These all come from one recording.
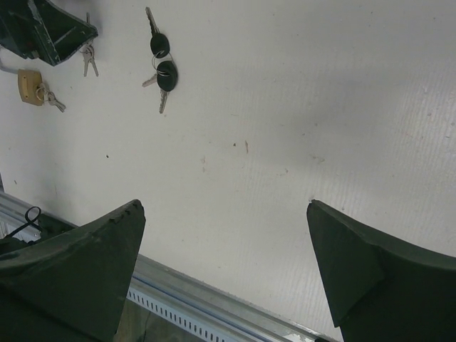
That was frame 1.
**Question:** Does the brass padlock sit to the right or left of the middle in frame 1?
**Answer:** left

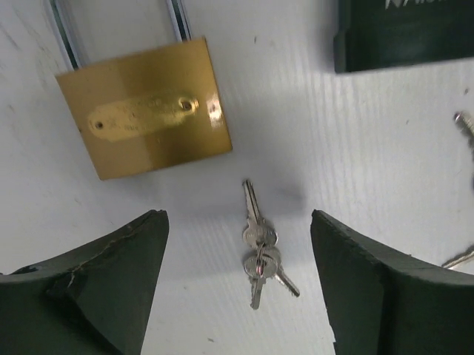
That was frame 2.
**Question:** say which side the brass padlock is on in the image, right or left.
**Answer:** left

